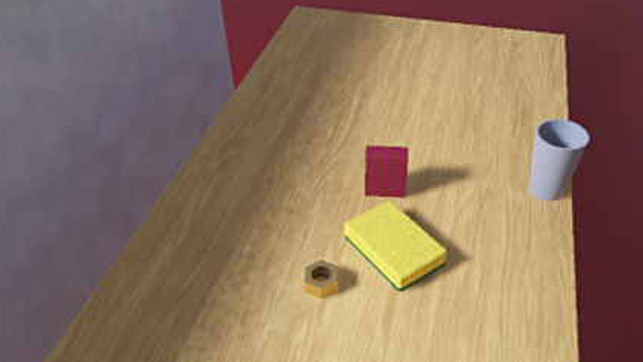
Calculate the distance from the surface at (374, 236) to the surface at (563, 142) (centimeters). 29.8 cm
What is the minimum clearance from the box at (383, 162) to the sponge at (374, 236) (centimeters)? 3.4 cm
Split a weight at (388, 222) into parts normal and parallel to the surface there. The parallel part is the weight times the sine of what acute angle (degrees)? 0 degrees
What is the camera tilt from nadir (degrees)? 50 degrees
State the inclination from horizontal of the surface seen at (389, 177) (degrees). 90 degrees
